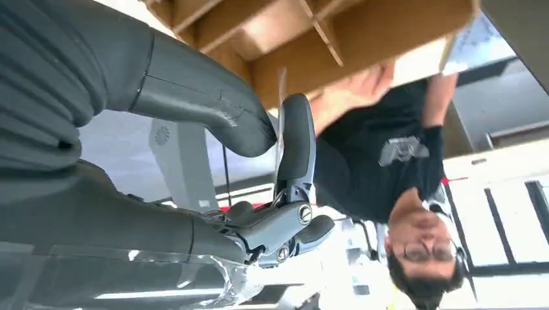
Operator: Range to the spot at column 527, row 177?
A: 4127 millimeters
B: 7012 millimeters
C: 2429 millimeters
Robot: C
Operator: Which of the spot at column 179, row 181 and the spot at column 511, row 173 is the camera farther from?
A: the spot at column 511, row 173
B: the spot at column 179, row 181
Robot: A
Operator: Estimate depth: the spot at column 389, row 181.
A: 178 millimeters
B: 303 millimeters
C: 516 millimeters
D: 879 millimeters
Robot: D
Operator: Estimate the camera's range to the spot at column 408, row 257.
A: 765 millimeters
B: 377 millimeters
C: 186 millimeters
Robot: A
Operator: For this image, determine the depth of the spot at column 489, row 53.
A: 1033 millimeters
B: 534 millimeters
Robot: B
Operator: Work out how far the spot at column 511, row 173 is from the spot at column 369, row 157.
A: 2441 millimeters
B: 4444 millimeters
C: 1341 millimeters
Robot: A
